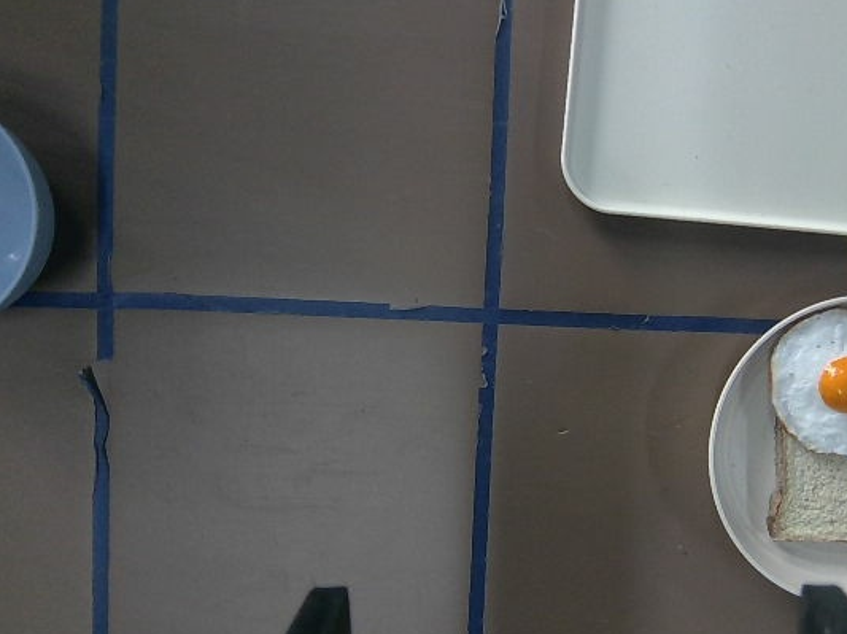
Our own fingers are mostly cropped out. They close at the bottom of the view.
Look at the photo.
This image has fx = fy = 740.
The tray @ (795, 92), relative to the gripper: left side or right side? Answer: right
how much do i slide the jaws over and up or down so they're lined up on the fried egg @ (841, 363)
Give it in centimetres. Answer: 18.8 to the right; 1.1 up
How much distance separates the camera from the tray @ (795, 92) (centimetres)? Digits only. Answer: 47.0
